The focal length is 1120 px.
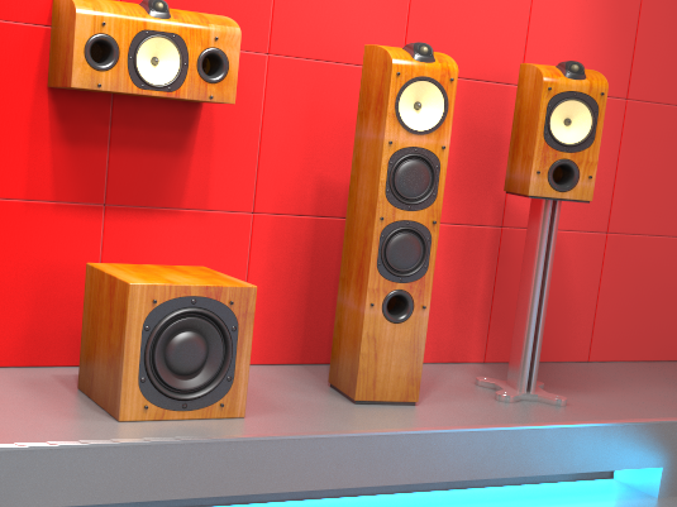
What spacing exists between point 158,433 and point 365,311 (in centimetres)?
78

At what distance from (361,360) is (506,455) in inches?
19.4

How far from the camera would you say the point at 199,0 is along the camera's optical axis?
134 inches

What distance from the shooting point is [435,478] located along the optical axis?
311 centimetres

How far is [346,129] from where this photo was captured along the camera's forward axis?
373 centimetres

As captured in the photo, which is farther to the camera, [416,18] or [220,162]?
[416,18]

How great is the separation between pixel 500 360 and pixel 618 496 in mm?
798

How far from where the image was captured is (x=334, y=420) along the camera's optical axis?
3073mm

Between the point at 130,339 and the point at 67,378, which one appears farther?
the point at 67,378

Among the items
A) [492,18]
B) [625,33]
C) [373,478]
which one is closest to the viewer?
[373,478]

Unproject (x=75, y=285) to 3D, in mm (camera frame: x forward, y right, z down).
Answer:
(3326, -792, 94)

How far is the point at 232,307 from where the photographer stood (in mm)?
2919

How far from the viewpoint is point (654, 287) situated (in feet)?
14.9

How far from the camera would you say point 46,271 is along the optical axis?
327 cm

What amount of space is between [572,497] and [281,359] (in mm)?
1016

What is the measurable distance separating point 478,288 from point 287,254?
0.80 metres

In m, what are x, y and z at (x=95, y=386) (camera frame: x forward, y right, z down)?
(2.96, -0.65, 0.36)

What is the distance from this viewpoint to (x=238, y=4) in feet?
11.4

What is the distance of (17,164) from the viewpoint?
10.5 feet

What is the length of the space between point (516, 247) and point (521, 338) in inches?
24.1

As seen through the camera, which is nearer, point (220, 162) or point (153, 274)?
point (153, 274)

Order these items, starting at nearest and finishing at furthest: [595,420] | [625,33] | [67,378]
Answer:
[67,378] < [595,420] < [625,33]

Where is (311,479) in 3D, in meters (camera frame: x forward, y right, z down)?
(2.91, -0.07, 0.59)
